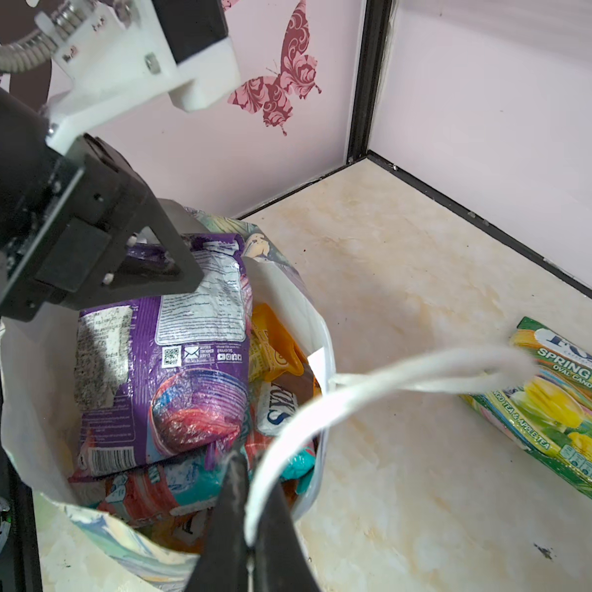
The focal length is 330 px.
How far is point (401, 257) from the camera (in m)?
0.514
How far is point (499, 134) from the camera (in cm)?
49.4
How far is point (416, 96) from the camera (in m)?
0.582
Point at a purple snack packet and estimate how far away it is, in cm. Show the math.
Location: (162, 350)
Edge pixels: (77, 355), (248, 355)
Span in the image = 248 - 77 = 171 px
True span: about 10.7 cm
Distance from the camera = focal length * true span / span in the image = 330 * 10.7 / 171 = 20.6 cm
